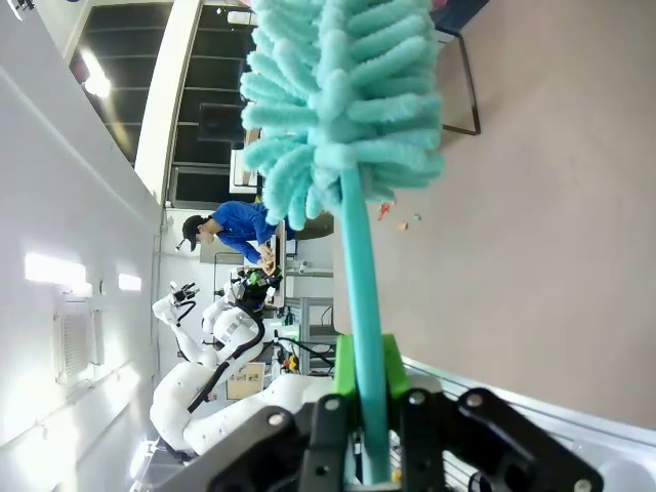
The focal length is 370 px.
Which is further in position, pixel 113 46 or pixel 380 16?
pixel 113 46

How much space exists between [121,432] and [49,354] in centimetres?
199.7

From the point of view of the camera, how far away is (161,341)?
5.676 metres

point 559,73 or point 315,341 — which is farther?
point 315,341

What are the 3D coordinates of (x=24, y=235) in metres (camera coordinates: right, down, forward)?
(-1.918, -0.132, 1.871)

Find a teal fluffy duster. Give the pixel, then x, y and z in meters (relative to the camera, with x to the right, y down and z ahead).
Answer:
(343, 92), at (0.008, -0.055, 0.117)

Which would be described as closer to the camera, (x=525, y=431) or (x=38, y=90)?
(x=525, y=431)

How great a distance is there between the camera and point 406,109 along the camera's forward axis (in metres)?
0.117

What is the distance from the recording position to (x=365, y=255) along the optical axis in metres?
0.123

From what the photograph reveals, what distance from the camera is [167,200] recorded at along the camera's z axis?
580.1cm

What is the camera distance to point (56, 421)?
206.4 centimetres

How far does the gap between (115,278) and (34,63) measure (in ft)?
8.742

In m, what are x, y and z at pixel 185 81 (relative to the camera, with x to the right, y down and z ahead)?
(-2.377, -3.057, 5.773)

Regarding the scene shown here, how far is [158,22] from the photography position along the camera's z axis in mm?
5313

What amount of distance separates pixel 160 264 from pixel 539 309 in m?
6.097

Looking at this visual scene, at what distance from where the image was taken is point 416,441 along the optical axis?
0.285 ft

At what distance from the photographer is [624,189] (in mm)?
282

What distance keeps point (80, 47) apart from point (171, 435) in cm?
694.9
